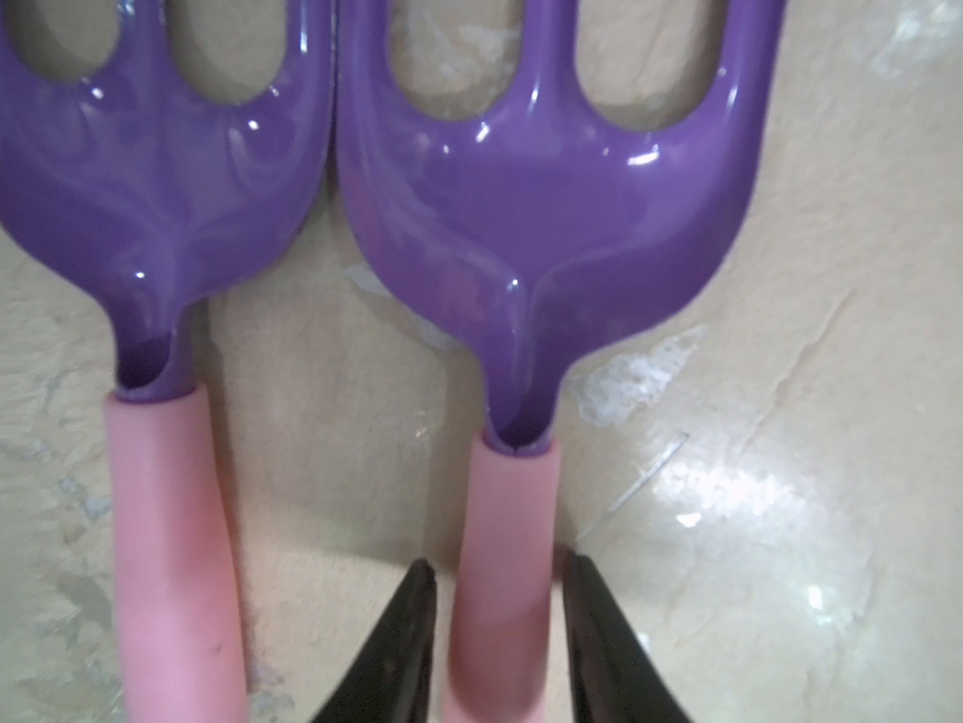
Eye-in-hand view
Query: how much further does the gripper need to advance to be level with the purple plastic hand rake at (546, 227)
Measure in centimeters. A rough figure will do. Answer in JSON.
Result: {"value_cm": 1}
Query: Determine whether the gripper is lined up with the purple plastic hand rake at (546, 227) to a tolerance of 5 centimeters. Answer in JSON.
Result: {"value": false}
